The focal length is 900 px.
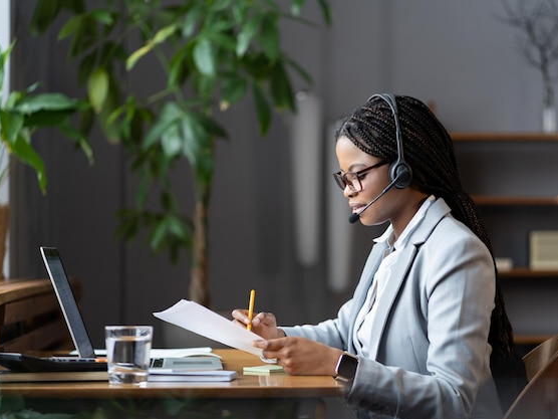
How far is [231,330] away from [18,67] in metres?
2.71

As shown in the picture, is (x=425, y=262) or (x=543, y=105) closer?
(x=425, y=262)

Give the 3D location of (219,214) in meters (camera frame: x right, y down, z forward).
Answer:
(-0.34, 0.03, 5.08)

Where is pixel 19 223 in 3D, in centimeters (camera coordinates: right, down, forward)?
(-116, 6, 406)

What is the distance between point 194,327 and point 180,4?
3460mm

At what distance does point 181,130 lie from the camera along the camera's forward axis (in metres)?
3.79

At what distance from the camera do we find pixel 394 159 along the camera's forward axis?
187 cm

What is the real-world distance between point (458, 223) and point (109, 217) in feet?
11.1

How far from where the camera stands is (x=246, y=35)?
3569 mm

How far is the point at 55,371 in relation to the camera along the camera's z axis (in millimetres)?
1708

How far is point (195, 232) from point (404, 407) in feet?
9.15

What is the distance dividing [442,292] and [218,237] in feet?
11.2

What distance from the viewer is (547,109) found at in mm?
4981

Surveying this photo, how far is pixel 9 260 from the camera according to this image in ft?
12.1

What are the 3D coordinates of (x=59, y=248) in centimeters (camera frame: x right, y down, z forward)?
(-120, 21, 494)

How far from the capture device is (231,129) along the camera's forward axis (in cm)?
505

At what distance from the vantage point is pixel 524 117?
513 centimetres

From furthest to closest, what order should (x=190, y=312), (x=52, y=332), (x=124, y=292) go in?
(x=124, y=292) > (x=52, y=332) > (x=190, y=312)

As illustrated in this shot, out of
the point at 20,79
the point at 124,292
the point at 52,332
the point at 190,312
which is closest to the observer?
the point at 190,312

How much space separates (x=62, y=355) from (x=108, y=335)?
55 cm

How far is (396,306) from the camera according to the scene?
1829 mm

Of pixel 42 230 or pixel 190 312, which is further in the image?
pixel 42 230

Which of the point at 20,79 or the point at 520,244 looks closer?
the point at 20,79
